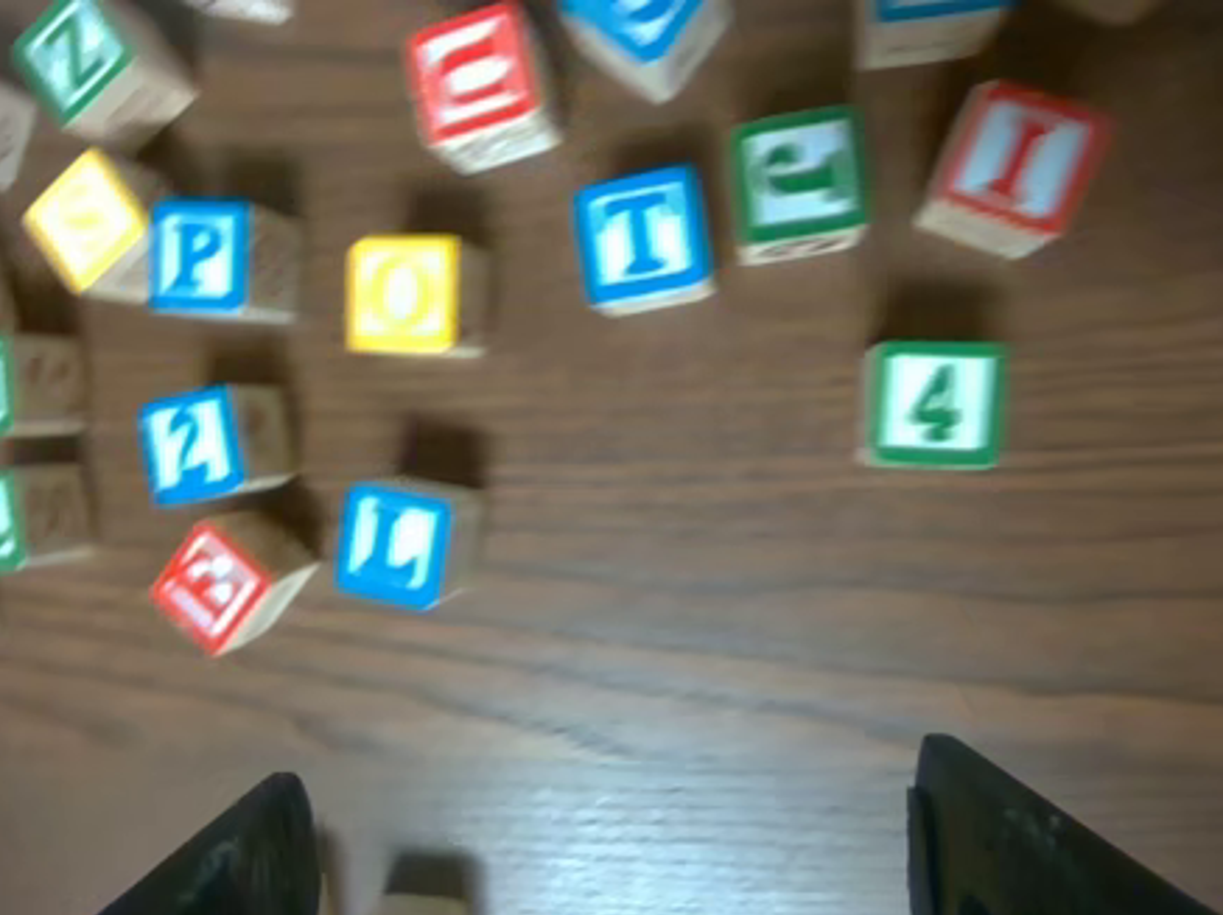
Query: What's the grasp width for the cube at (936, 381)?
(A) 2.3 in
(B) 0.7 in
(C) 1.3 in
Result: C
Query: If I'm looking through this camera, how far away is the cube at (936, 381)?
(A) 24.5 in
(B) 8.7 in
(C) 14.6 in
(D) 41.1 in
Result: B
